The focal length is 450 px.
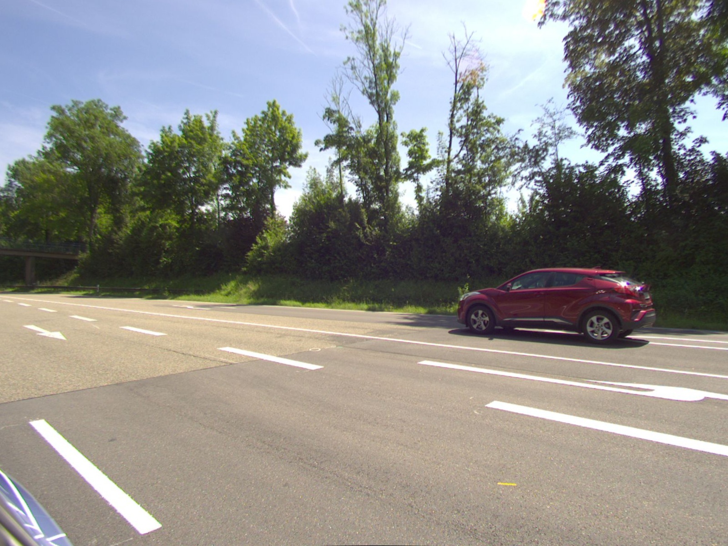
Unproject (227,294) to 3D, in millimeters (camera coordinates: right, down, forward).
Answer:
(-9753, 1508, 32814)

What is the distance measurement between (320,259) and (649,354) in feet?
73.4

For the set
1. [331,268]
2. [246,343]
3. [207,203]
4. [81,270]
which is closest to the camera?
[246,343]

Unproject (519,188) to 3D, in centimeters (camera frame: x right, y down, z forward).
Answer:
(724, -381, 2084)

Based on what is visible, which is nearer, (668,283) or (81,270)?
(668,283)

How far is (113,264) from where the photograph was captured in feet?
167

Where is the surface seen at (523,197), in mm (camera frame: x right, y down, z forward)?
(8119, -3712, 22726)

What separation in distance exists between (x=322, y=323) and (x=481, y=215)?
12.2 meters

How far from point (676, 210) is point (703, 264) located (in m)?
2.62

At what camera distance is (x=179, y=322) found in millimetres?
14740

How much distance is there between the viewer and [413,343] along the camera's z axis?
31.2ft

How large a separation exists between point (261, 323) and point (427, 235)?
38.2ft

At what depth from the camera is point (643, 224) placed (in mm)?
18303

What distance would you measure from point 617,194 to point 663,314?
41.5ft

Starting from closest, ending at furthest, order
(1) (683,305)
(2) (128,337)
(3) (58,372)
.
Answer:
(3) (58,372), (1) (683,305), (2) (128,337)

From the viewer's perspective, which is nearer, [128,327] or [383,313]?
[128,327]

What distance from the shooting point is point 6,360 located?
8.42 metres

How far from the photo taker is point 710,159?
1780 centimetres

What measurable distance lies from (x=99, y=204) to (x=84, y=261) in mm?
7547

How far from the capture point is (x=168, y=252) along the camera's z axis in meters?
43.1

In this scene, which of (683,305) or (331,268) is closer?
(683,305)

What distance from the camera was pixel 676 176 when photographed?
1750cm

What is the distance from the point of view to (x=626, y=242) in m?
17.2
